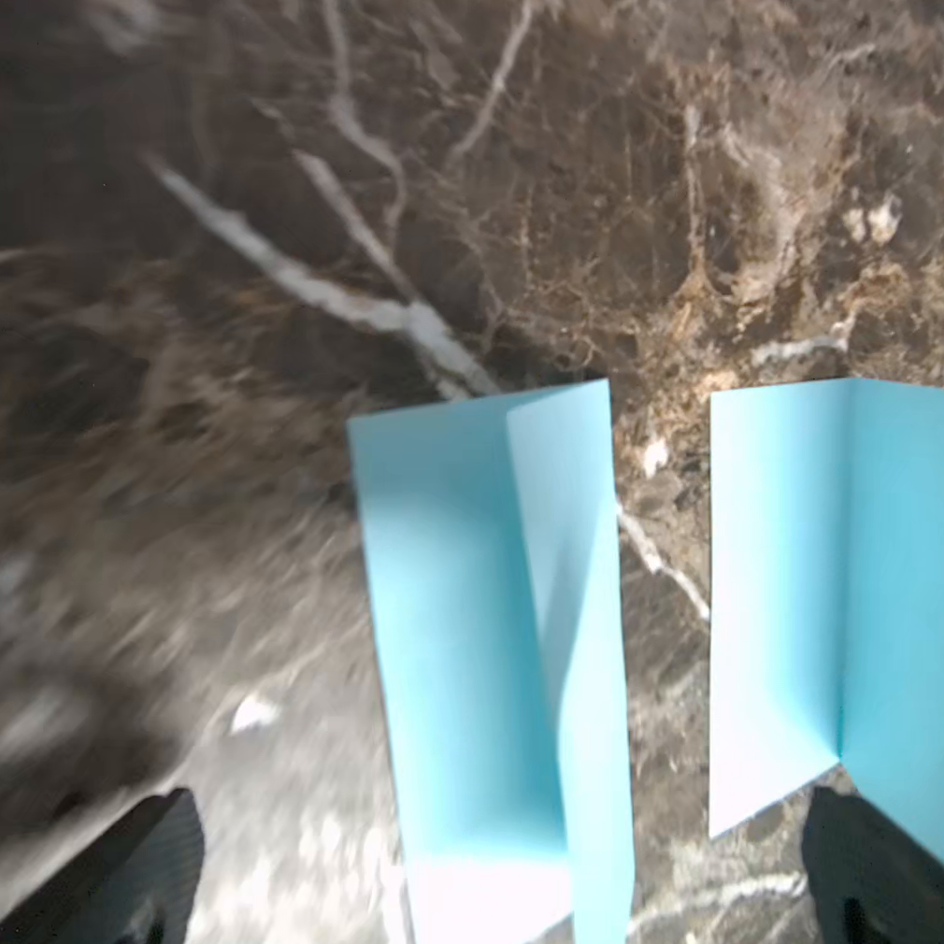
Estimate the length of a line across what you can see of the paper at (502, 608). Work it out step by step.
True size ≈ 12.0 cm
Endpoints: (476, 399), (544, 930)
Size in the image = sqrt((544 - 476)^2 + (930 - 399)^2) = 535 px
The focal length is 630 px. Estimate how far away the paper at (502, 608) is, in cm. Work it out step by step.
Depth = focal length * true size / size in the image = 630 * 12.0 / 535 = 14.1 cm
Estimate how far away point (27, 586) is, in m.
0.094
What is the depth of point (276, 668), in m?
0.113
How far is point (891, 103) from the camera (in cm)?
18.8
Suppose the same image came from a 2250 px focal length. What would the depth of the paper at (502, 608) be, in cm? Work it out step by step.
Depth = focal length * true size / size in the image = 2250 * 12.0 / 535 = 50.5 cm
